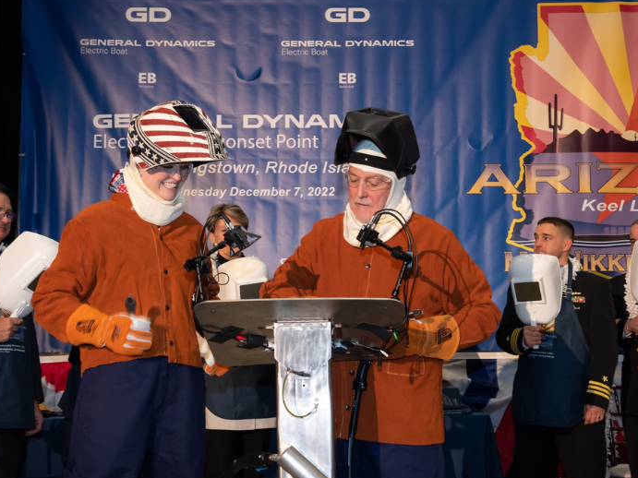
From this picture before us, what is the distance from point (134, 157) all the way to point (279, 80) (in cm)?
232

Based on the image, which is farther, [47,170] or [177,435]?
[47,170]

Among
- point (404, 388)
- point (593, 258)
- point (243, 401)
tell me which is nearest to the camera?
point (404, 388)

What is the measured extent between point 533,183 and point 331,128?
1.30 metres

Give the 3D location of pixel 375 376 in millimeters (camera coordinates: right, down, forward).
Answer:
(168, 412, 2120)

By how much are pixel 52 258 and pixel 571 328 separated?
7.85 feet

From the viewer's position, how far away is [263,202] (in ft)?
14.7

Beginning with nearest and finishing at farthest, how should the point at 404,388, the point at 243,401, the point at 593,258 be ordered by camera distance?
the point at 404,388, the point at 243,401, the point at 593,258

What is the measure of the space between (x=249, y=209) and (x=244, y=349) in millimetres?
2711

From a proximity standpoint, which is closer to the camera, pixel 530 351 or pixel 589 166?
pixel 530 351

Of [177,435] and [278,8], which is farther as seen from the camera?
[278,8]

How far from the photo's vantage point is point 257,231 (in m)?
4.46

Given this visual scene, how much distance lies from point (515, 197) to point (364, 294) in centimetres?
246

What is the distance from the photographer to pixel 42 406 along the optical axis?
4.13 meters

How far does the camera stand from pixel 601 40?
4.41 m

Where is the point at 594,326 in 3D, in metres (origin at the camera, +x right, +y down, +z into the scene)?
(1.37, 0.44, 3.49)

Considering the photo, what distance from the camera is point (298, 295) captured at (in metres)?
2.30

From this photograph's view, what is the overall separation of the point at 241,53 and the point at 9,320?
227 cm

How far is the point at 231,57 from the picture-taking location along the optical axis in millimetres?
4556

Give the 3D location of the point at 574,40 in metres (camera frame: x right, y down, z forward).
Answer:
(1.61, -1.25, 4.41)

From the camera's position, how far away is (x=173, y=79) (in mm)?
4547

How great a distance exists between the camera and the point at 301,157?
14.7 ft

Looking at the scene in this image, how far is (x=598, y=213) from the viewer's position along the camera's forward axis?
432 cm
